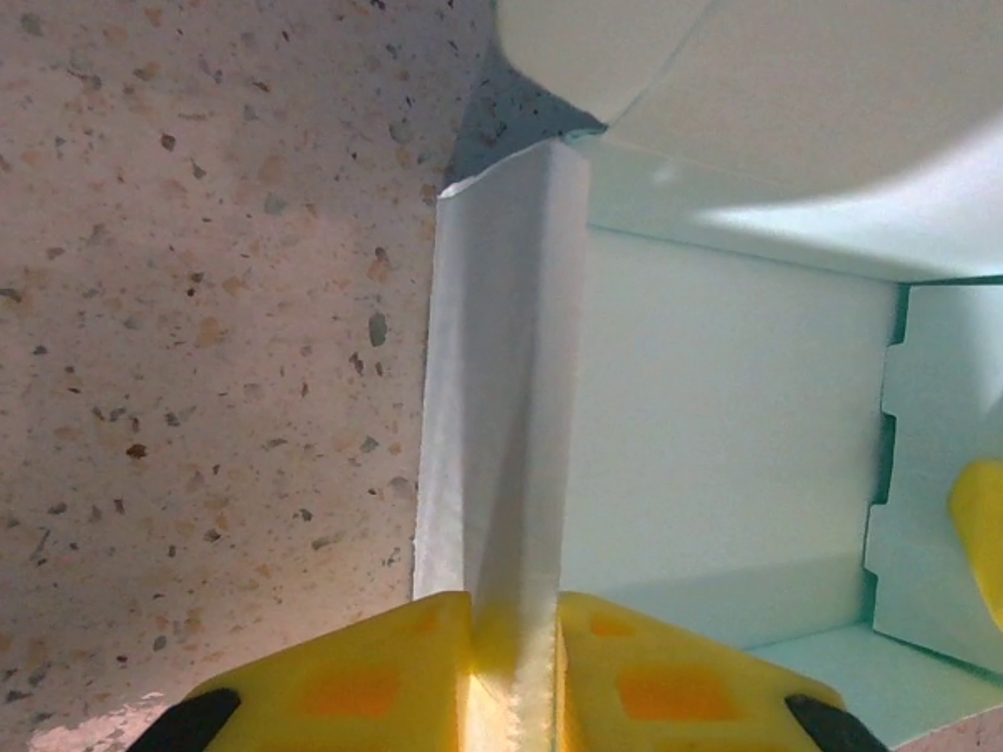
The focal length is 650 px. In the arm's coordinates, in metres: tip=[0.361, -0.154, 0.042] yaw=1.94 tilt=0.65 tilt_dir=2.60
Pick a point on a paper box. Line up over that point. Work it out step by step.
Paper box: pixel (670, 296)
Spot straight below the gripper: (510, 624)
Offset right in the image ≈ 0.055 m
Offset up in the image ≈ 0.050 m
Image right, in the arm's axes = (cos(yaw), sin(yaw)) = (cos(1.94), sin(1.94)) = (-0.361, 0.933)
Image up, in the arm's axes = (-sin(yaw), cos(yaw)) = (-0.933, -0.361)
Move = offset right × image right + offset up × image up = 0.055 × (-0.361, 0.933) + 0.050 × (-0.933, -0.361) = (-0.067, 0.033) m
New position = tip + move = (0.361, -0.154) + (-0.067, 0.033) = (0.294, -0.121) m
Length of the move = √((-0.067)² + 0.033²) = 0.075 m
Lined up before the move (within 0.02 m)? 0.075 ≥ 0.02, so no
